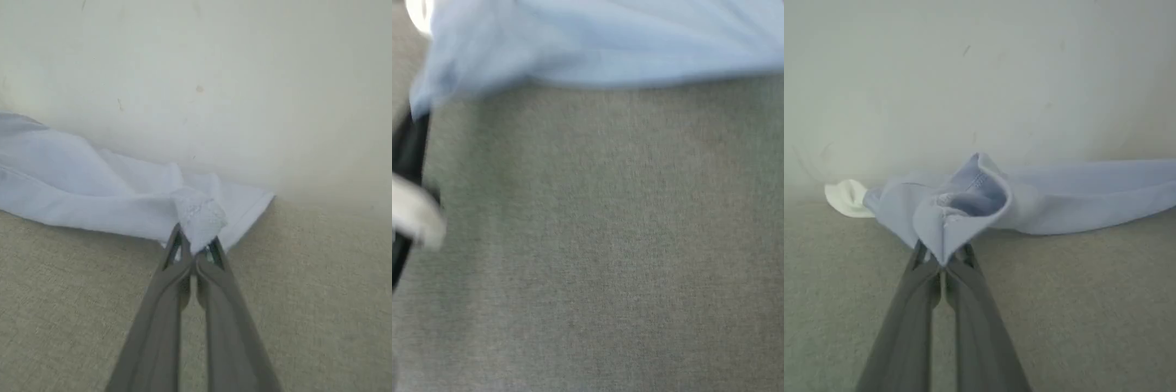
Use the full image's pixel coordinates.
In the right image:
Out of the spot at pixel (813, 277) and the pale wall at (932, 82), which one is the farther away?
pale wall at (932, 82)
The spot at pixel (1131, 216) vs the spot at pixel (987, 67): is the first one farther from the camera? Return a boolean.
false
Compute the depth of the spot at pixel (1107, 123) in camera coordinates. In m, please. Just the number.
0.520
Say the depth of the spot at pixel (807, 36). In m, please. Just the number.
0.278
What depth does the camera see the spot at pixel (1080, 282) at (m)? Just the number.
0.233
What is the Euclidean distance between the spot at pixel (987, 67) and the pale wall at (932, 82) (m)? Just the number.
0.080
Under 0.17 m from the camera, the spot at pixel (845, 66)? Return a boolean.
false
